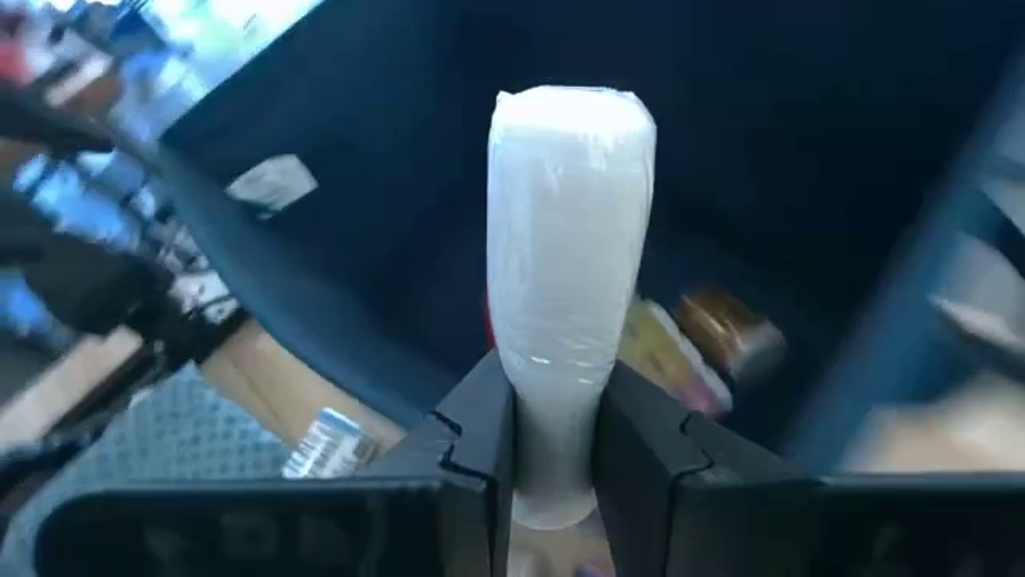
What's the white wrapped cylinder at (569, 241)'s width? Roughly 0.9 in.
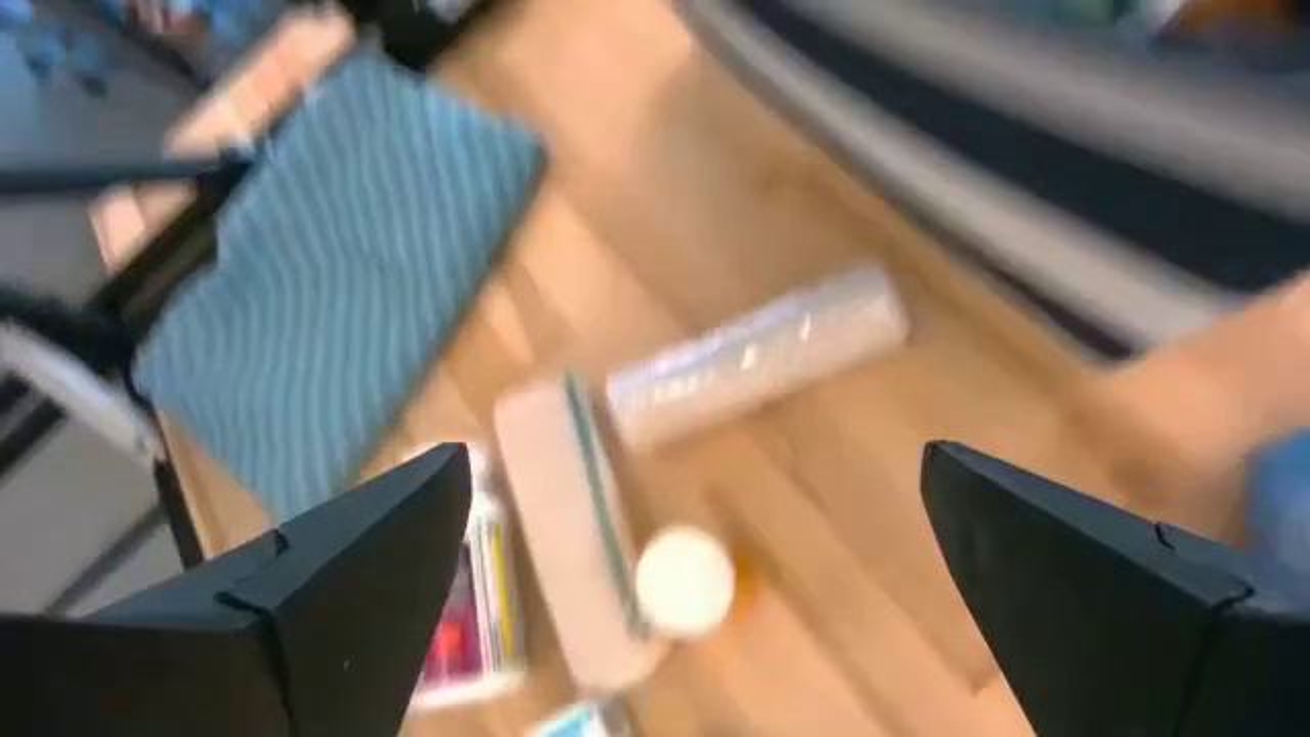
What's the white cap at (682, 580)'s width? Roughly 1.8 in.
